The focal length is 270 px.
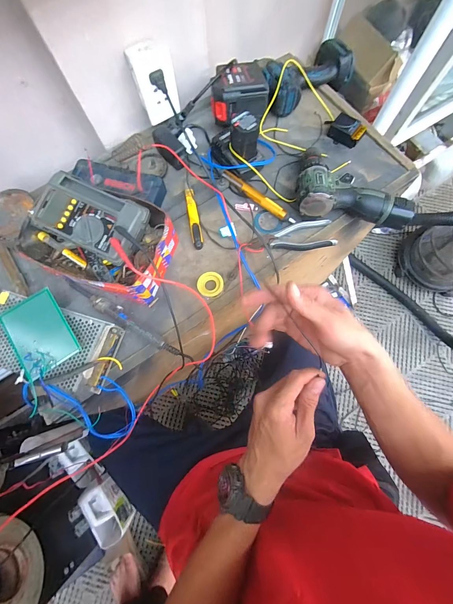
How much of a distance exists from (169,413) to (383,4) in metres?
1.48

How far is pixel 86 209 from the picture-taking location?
0.43 m

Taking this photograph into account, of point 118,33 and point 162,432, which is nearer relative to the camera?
point 118,33

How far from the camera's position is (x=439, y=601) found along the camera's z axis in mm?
188

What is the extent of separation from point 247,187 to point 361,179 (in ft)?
0.77

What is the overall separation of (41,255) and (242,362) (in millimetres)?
780

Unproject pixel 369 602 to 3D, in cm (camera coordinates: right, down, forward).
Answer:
(11.1, 23.3, 20.9)

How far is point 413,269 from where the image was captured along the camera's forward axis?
1124mm

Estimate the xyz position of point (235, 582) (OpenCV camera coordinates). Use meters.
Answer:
(0.011, 0.325, 0.311)

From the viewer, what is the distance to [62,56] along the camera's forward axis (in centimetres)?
43.7

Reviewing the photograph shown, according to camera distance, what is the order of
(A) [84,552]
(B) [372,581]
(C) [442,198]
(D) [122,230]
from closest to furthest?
(B) [372,581], (D) [122,230], (A) [84,552], (C) [442,198]

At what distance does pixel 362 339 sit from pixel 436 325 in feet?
3.73

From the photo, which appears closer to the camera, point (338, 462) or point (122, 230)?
point (122, 230)

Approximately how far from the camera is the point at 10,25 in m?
0.43

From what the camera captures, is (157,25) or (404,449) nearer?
(404,449)

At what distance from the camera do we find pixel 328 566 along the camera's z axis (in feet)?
0.82

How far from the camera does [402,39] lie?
30.69 inches

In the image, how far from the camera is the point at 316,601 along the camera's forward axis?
0.735 feet

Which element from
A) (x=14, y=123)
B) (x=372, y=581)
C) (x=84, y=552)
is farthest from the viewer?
(x=84, y=552)

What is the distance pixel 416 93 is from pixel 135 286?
624 millimetres

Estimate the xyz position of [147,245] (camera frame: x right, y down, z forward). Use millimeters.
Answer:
(-139, -99, 473)

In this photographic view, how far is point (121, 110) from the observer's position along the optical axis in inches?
21.85

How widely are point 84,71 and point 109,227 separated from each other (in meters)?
0.30
